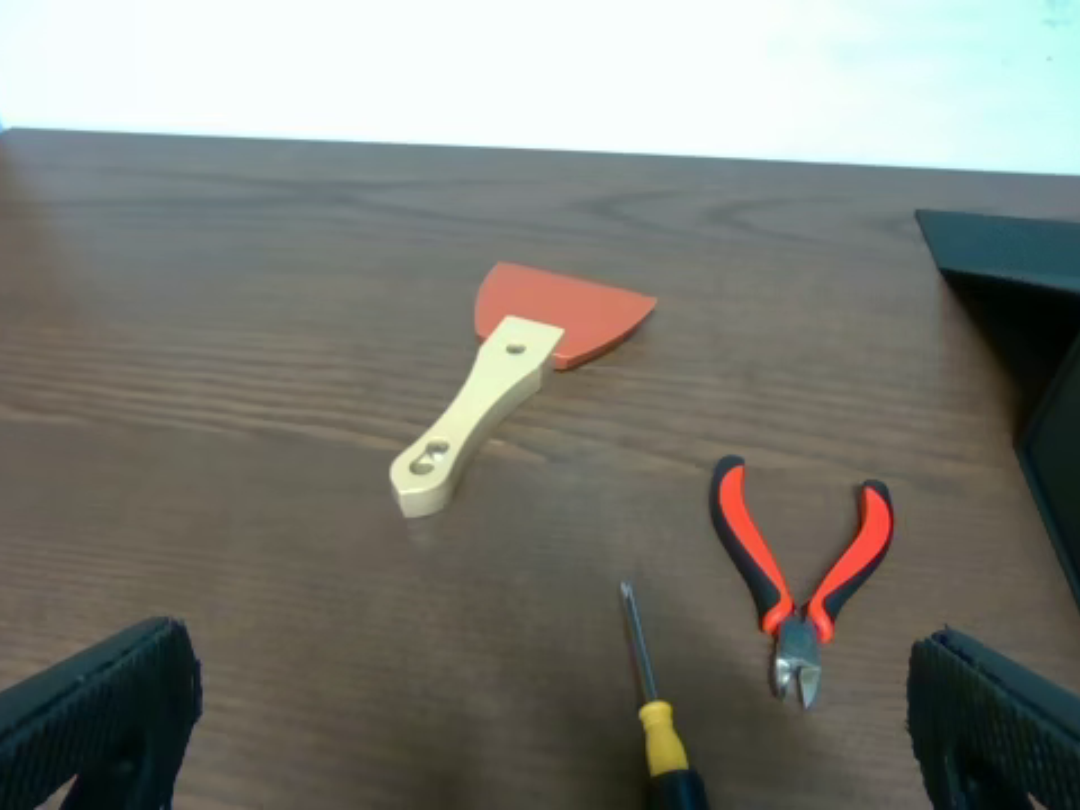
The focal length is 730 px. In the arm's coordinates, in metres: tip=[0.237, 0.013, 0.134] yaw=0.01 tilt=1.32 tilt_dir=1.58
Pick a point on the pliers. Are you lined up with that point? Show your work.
Pliers: at (799, 631)
Spot straight below the gripper: below the picture
Offset right in the picture ≈ 0.086 m
Offset up in the picture ≈ 0.091 m
Picture right, in the arm's axes = (cos(yaw), sin(yaw)) = (cos(0.01), sin(0.01)) = (1.000, 0.010)
Picture up, in the arm's axes = (-sin(yaw), cos(yaw)) = (-0.010, 1.000)
Move = offset right · picture right + offset up · picture up = 0.086 · (1.000, 0.010) + 0.091 · (-0.010, 1.000) = (0.085, 0.092) m
Target = tip + move = (0.237, 0.013) + (0.085, 0.092) = (0.322, 0.105) m
Distance to move = √(0.085² + 0.092²) = 0.125 m
Lined up (within 0.02 m)? 0.125 ≥ 0.02, so no
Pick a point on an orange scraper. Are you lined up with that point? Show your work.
Orange scraper: at (554, 318)
Spot straight below the gripper: below the picture
Offset right in the picture ≈ 0.000 m
Offset up in the picture ≈ 0.274 m
Picture right, in the arm's axes = (cos(yaw), sin(yaw)) = (cos(0.01), sin(0.01)) = (1.000, 0.010)
Picture up, in the arm's axes = (-sin(yaw), cos(yaw)) = (-0.010, 1.000)
Move = offset right · picture right + offset up · picture up = 0.000 · (1.000, 0.010) + 0.274 · (-0.010, 1.000) = (-0.003, 0.274) m
Target = tip + move = (0.237, 0.013) + (-0.003, 0.274) = (0.234, 0.287) m
Distance to move = √((-0.003)² + 0.274²) = 0.274 m
Lined up (within 0.02 m)? 0.274 ≥ 0.02, so no
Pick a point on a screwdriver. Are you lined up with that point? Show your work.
Screwdriver: at (669, 768)
Spot straight below the gripper: below the picture
Offset right in the picture ≈ 0.034 m
Offset up in the picture ≈ 0.043 m
Picture right, in the arm's axes = (cos(yaw), sin(yaw)) = (cos(0.01), sin(0.01)) = (1.000, 0.010)
Picture up, in the arm's axes = (-sin(yaw), cos(yaw)) = (-0.010, 1.000)
Move = offset right · picture right + offset up · picture up = 0.034 · (1.000, 0.010) + 0.043 · (-0.010, 1.000) = (0.034, 0.043) m
Target = tip + move = (0.237, 0.013) + (0.034, 0.043) = (0.271, 0.056) m
Distance to move = √(0.034² + 0.043²) = 0.055 m
Lined up (within 0.02 m)? 0.055 ≥ 0.02, so no
